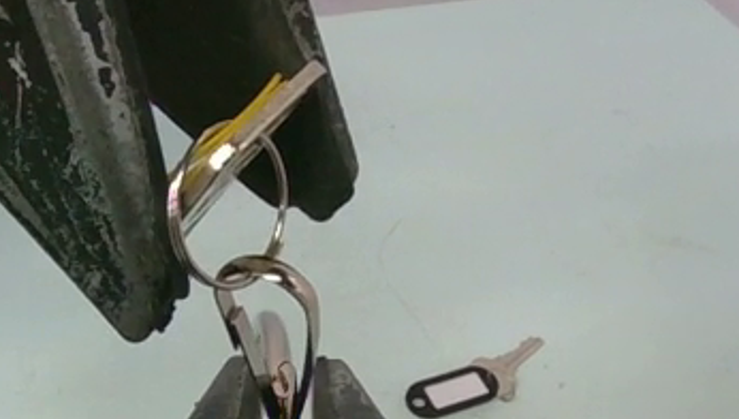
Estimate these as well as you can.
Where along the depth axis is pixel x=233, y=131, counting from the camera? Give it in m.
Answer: ~0.098 m
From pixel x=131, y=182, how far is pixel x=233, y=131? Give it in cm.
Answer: ~1.2 cm
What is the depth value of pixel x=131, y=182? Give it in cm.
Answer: ~9.4 cm
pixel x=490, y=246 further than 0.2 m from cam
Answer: yes
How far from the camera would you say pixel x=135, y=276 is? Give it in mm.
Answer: ~98 mm
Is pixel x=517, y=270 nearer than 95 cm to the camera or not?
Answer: yes
